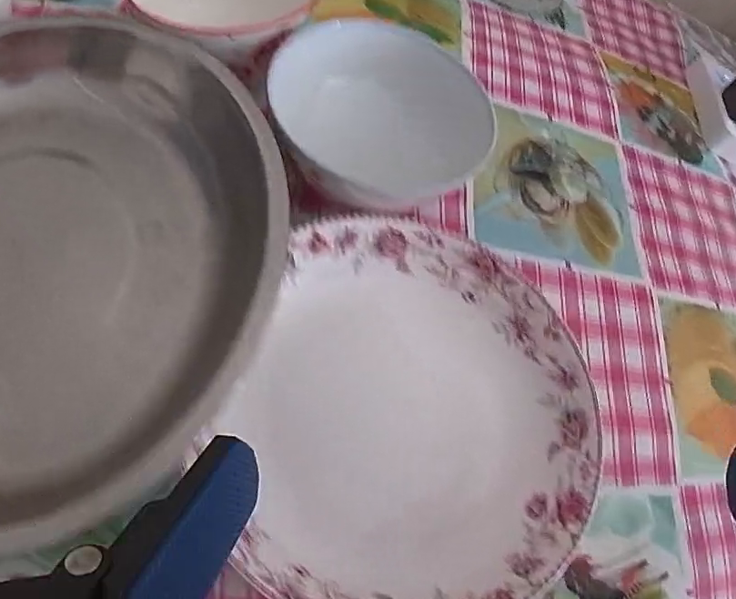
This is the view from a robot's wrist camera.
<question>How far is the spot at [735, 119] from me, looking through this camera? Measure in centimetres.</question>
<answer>The spot at [735, 119] sits about 39.1 centimetres away.</answer>
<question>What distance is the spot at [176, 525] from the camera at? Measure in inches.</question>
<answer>The camera is 3.3 inches from the spot at [176, 525].</answer>
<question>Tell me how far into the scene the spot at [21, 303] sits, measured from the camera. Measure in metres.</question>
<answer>Roughly 0.194 metres from the viewpoint.</answer>
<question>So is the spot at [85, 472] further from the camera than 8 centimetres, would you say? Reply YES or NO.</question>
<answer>YES</answer>
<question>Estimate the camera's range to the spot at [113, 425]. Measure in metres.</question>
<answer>Somewhere near 0.186 metres.</answer>
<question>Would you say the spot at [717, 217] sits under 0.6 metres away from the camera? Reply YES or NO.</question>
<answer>YES</answer>
